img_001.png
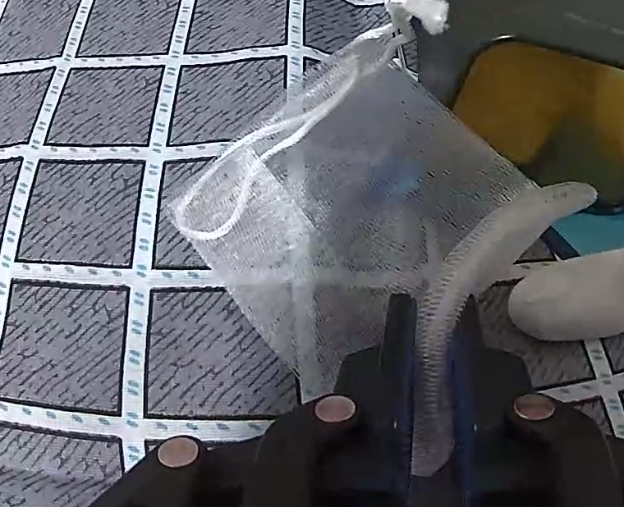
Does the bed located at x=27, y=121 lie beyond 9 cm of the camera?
Yes.
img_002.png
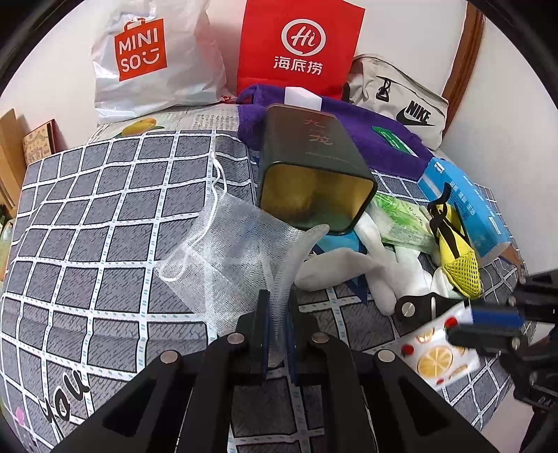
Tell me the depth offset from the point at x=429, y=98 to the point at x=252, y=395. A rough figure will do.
-27 cm.
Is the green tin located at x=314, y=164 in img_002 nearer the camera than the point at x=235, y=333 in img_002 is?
No.
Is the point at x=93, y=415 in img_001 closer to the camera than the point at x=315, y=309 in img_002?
Yes.
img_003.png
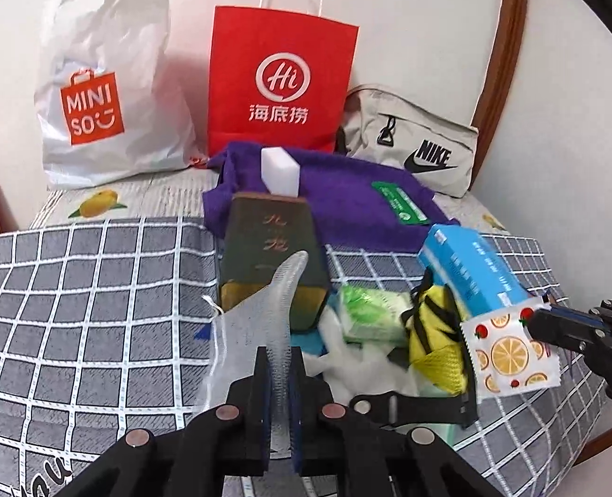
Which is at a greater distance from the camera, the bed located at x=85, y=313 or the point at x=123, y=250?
The point at x=123, y=250.
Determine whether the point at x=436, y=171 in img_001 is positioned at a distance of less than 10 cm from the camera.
No.
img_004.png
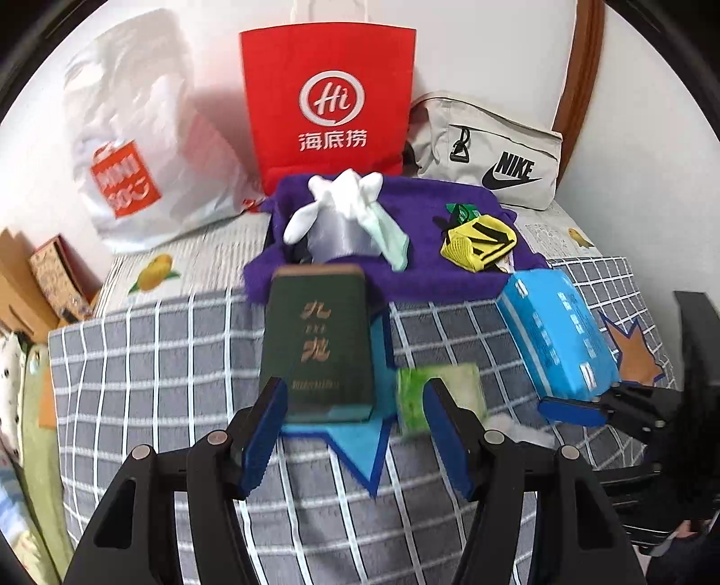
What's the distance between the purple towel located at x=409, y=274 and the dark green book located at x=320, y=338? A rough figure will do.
12 cm.
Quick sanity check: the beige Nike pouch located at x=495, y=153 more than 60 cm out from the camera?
No.
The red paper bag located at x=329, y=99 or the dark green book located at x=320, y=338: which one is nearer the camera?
The dark green book.
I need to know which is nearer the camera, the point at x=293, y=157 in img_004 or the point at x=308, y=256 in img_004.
The point at x=308, y=256 in img_004.
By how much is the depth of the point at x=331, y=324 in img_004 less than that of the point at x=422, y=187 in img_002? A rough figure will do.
6 cm.
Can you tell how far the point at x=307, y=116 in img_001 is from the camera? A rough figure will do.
14 cm.
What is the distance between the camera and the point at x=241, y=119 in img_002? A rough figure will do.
19 cm.
